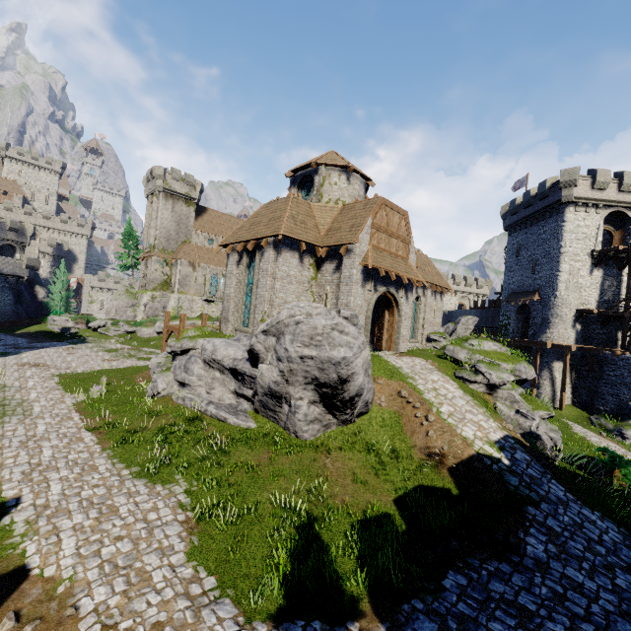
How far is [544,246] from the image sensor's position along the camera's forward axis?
110 ft

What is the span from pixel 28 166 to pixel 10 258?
4340cm

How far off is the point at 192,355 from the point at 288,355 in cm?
764

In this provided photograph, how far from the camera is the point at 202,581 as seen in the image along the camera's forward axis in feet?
22.4

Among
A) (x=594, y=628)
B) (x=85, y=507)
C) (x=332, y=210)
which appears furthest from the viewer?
(x=332, y=210)

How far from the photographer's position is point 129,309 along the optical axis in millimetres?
51781

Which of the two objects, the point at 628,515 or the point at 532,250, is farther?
the point at 532,250

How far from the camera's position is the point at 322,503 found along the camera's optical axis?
9.75 meters

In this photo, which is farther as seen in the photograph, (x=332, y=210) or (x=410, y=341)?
(x=410, y=341)

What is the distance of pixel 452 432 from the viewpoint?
468 inches

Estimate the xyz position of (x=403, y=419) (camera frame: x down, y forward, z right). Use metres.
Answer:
(4.31, 13.06, 3.65)

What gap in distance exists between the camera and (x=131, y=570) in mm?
6797

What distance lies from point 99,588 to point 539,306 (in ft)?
130

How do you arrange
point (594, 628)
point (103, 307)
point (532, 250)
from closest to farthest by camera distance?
1. point (594, 628)
2. point (532, 250)
3. point (103, 307)

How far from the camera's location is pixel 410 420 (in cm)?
1288

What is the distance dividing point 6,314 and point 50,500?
5626cm

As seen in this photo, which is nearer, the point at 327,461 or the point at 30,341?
the point at 327,461

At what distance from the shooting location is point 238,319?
19.7 metres

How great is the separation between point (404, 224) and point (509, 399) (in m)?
11.7

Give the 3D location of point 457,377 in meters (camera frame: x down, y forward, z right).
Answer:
(3.31, 16.97, 7.66)

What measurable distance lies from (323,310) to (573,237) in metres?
31.3

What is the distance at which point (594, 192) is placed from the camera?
30469 mm

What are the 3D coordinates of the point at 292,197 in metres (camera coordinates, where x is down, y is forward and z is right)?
(-7.16, 19.17, -1.41)
